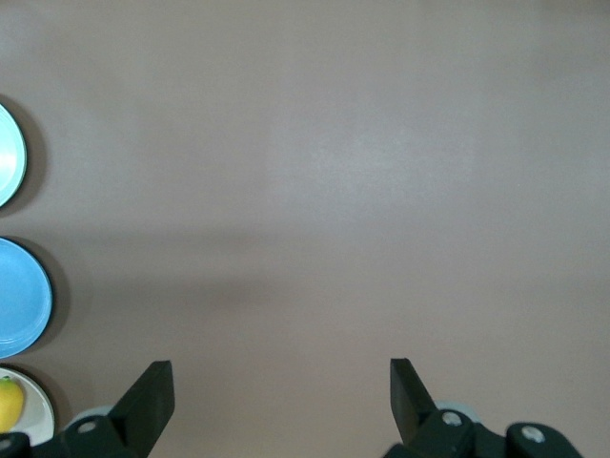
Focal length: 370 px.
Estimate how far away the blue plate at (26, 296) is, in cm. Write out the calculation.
True size ≈ 15.3 cm
Edges: (26, 251), (26, 347)
Apparent size = 347 - 251 = 96 px
Depth = focal length * true size / apparent size = 370 * 15.3 / 96 = 59.0 cm
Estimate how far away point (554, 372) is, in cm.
63.1
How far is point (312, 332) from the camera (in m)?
0.615
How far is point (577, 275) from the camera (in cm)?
61.5
